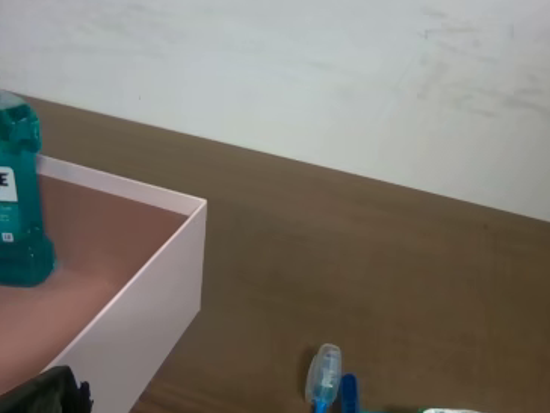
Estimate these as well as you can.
**Say the depth of the spot at pixel (245, 194). Reply in plain English.**
Around 0.543 m.

**Check if the spot at pixel (319, 212) is closer to camera than the spot at pixel (142, 271). Return a boolean.**
False

**Would you say the spot at pixel (141, 398) or the spot at pixel (444, 211) is farther from the camera? Reply in plain English.**
The spot at pixel (444, 211) is the more distant one.

**Measure how far the spot at pixel (444, 211) and the spot at pixel (141, 398) are from each other. Reply in plain English.**
Approximately 0.413 m.

**Could you figure out which of the spot at pixel (376, 375) and the spot at pixel (473, 17) is farther away? Reply in plain English.**
My answer is the spot at pixel (473, 17).

**Length of the straight line joining the spot at pixel (142, 271) and the spot at pixel (473, 17)? Reply in plain English.**
They're about 0.449 m apart.

